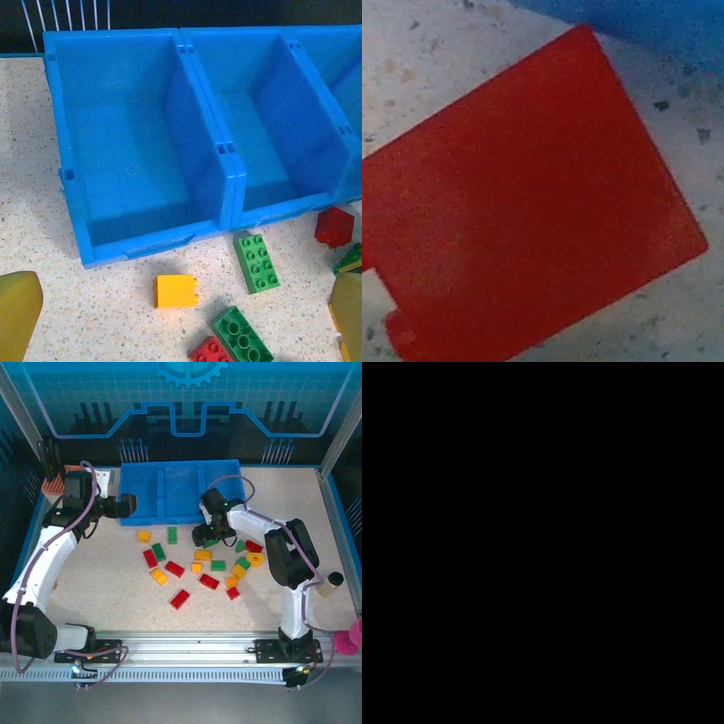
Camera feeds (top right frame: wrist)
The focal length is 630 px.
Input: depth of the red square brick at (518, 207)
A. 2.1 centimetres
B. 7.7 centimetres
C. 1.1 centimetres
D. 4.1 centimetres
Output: B
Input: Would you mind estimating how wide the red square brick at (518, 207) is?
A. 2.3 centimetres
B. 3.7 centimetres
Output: B
